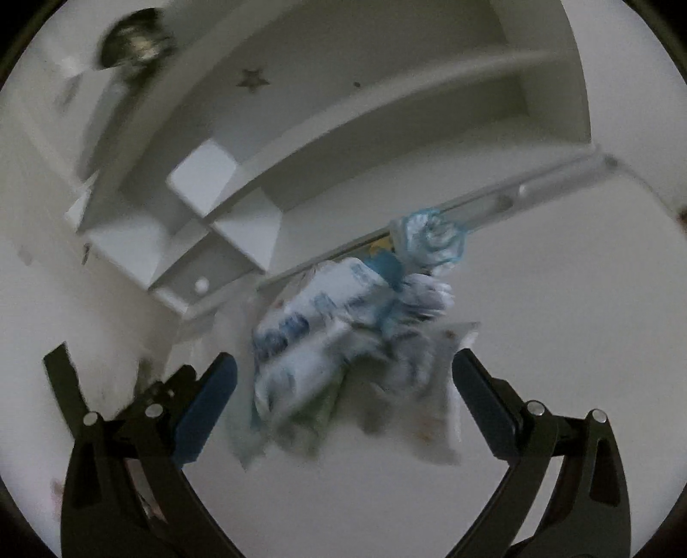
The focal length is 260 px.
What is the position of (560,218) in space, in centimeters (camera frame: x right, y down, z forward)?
(20.7, -6.3, 18.4)

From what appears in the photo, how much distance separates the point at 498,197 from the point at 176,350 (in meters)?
0.588

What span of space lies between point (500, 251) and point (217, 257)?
0.363m

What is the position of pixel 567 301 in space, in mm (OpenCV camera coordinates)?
(174, 13, 151)

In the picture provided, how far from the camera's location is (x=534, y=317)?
0.163 meters

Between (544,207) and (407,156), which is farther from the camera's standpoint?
(407,156)

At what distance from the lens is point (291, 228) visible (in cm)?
40.9

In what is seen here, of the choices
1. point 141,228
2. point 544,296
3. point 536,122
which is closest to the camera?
point 544,296

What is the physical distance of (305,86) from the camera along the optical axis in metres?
0.283

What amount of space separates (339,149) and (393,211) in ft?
0.433

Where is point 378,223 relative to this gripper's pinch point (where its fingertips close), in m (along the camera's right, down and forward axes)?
(0.042, -0.112, 0.189)

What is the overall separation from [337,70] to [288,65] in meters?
0.066

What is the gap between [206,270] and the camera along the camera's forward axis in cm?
38.4

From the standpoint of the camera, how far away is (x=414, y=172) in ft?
1.114

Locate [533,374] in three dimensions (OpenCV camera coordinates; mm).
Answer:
(133, 63, 143)

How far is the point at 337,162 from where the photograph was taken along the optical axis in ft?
1.213

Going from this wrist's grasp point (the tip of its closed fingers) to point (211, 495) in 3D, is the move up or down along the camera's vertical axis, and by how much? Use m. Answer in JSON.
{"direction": "down", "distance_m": 0.225}

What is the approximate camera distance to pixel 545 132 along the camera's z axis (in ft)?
0.786

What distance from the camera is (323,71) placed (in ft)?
0.876

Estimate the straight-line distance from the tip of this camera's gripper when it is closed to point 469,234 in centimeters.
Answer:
18.5

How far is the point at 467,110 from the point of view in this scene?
0.287 m

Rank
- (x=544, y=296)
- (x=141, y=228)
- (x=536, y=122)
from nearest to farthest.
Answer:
(x=544, y=296) < (x=536, y=122) < (x=141, y=228)

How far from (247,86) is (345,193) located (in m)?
0.230

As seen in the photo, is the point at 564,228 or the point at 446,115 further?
the point at 446,115

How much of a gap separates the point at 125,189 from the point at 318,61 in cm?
44.5

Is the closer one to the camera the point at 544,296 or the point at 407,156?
the point at 544,296

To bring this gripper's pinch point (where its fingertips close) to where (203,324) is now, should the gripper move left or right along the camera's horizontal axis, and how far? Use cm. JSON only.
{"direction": "left", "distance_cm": 25.4}
